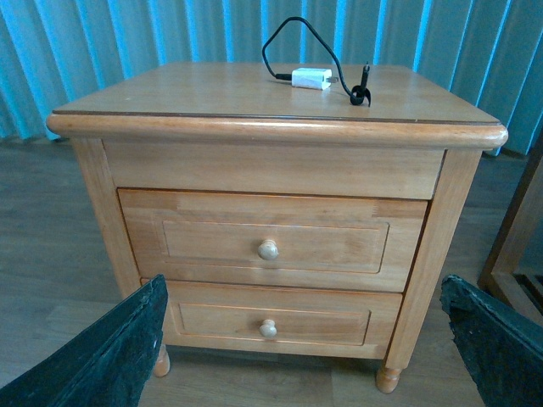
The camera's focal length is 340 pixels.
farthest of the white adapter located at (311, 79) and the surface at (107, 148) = the white adapter located at (311, 79)
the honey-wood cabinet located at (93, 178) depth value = 15.7 inches
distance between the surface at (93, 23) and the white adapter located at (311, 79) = 49.1 inches
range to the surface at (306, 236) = 16.5 inches
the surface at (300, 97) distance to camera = 16.2 inches
